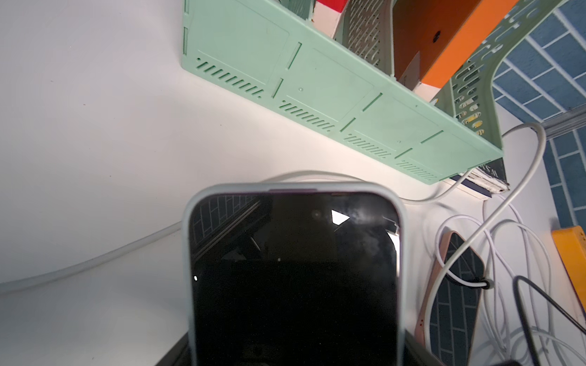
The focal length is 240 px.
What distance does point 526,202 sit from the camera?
1.463ft

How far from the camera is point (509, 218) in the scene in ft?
1.286

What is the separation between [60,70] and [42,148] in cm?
5.7

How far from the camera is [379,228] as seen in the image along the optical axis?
0.073 m

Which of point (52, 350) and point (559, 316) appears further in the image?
point (559, 316)

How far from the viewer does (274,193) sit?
0.072 m

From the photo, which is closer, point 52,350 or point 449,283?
point 52,350

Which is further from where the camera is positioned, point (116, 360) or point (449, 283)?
point (449, 283)

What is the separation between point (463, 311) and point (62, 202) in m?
0.379

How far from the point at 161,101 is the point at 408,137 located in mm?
231

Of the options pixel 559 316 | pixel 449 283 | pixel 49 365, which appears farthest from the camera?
pixel 559 316

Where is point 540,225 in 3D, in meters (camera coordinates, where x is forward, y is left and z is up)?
(0.442, -0.479, -0.077)

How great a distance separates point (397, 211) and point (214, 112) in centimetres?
18.8

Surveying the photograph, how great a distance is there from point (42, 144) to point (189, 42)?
0.118 m

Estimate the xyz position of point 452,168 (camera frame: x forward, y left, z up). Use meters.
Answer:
(0.275, -0.188, 0.015)

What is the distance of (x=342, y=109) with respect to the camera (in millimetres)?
224

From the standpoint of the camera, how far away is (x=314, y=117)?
24.2cm

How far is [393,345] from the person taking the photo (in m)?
0.072

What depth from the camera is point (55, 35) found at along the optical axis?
0.589ft

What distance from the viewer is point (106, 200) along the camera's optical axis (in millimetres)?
160

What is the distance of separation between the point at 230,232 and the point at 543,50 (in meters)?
0.648

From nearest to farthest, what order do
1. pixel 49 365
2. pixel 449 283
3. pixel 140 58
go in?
pixel 49 365 → pixel 140 58 → pixel 449 283

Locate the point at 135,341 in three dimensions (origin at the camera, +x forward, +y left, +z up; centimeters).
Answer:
(14.3, 9.7, -9.2)
